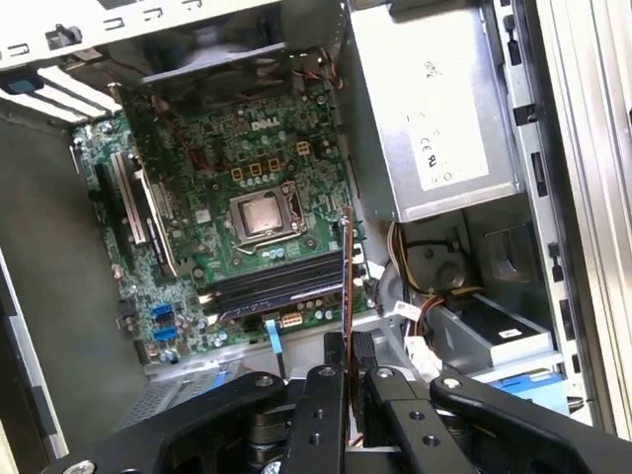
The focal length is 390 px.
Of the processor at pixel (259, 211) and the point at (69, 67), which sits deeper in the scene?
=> processor at pixel (259, 211)
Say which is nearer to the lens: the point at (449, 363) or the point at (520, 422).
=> point at (520, 422)
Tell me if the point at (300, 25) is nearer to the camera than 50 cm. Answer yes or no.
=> Yes.
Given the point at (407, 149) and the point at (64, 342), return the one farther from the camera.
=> point at (64, 342)
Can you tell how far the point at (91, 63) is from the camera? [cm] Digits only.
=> 23.7
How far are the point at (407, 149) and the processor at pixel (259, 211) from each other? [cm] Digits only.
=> 17.9
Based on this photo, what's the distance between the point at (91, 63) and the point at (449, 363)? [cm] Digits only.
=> 36.1
